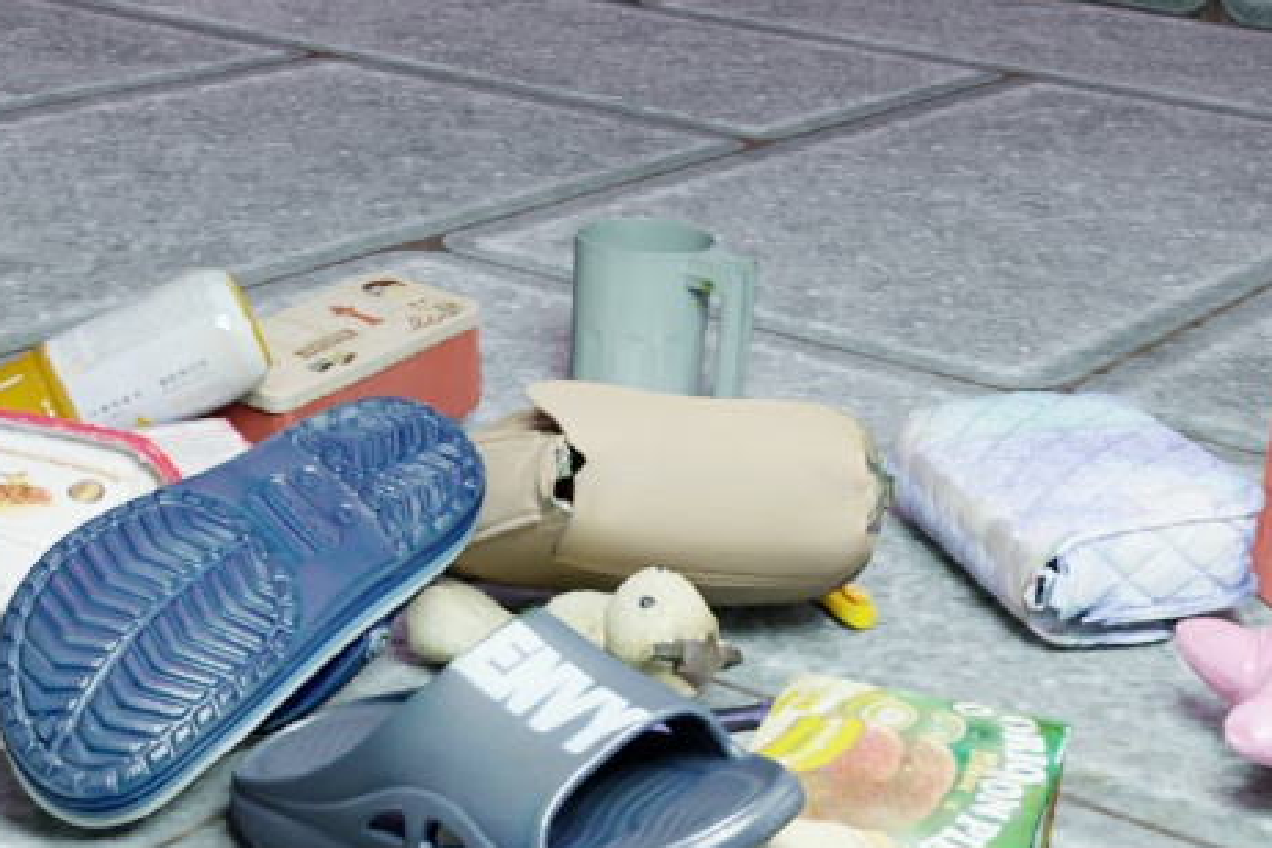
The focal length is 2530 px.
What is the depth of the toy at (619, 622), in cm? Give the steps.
Edge pixels: (402, 617), (738, 654)
Physical size ≈ 14.8 cm
Size in the image = √((738 − 402)² + (654 − 617)²) = 338 px
Depth = focal length × physical size ÷ size in the image = 2530 × 14.8 ÷ 338 = 110.8 cm
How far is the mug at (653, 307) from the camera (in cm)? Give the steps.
Edge pixels: (572, 304), (754, 304)
Physical size ≈ 10.6 cm
Size in the image = 754 − 572 = 182 px
Depth = focal length × physical size ÷ size in the image = 2530 × 10.6 ÷ 182 = 147.4 cm
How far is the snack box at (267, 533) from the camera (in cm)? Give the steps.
Edge pixels: (312, 418), (312, 693)
Physical size ≈ 13.0 cm
Size in the image = 693 − 418 = 275 px
Depth = focal length × physical size ÷ size in the image = 2530 × 13.0 ÷ 275 = 119.6 cm
